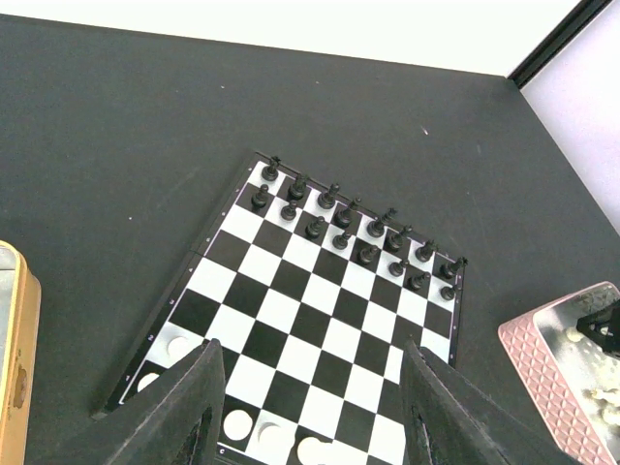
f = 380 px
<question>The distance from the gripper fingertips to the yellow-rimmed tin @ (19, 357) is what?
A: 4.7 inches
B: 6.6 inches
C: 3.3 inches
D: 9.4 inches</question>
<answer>D</answer>
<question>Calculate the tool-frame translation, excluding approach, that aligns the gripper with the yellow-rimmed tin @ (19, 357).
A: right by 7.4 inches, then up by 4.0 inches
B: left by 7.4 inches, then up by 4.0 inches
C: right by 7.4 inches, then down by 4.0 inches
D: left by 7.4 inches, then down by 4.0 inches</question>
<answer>D</answer>
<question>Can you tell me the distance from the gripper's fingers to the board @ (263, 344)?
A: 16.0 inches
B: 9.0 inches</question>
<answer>B</answer>
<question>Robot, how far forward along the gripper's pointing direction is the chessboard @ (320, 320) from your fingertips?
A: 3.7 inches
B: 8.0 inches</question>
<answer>B</answer>
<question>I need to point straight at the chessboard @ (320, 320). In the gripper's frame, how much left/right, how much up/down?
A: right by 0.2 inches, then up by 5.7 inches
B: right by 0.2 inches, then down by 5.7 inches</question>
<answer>B</answer>
